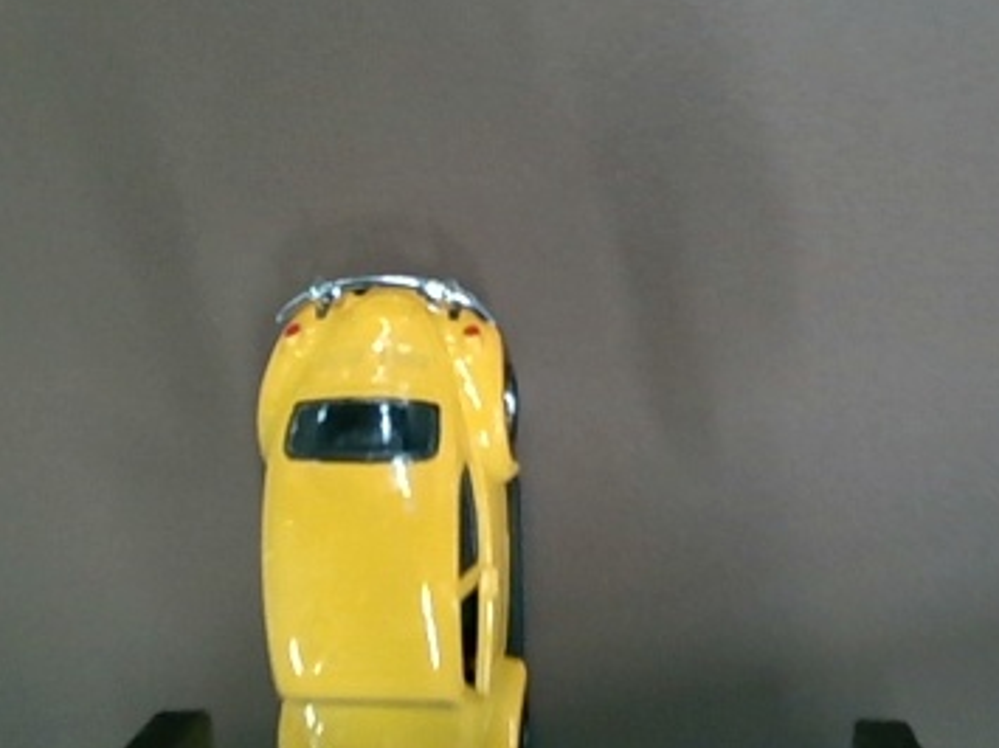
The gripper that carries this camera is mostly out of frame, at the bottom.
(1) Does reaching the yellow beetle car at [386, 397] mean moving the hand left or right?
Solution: Left
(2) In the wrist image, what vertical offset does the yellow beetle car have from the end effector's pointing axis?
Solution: Up 0.048 meters
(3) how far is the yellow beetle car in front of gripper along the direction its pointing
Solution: About 0.030 meters
